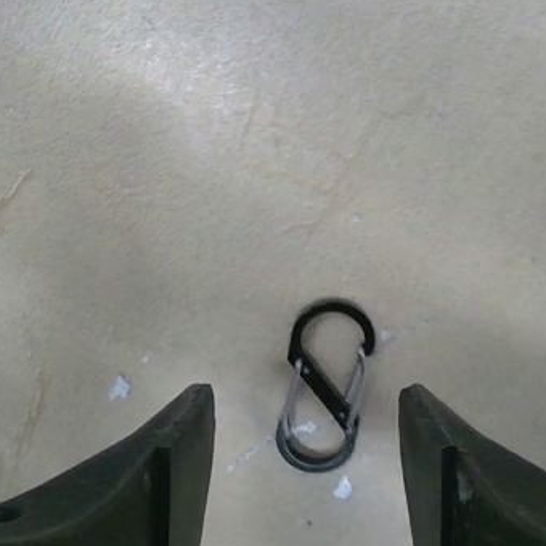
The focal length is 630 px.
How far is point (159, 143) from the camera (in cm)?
16.3
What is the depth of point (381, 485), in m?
0.182
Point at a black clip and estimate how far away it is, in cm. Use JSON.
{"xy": [344, 405], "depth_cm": 17.3}
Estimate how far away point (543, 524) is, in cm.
6.9
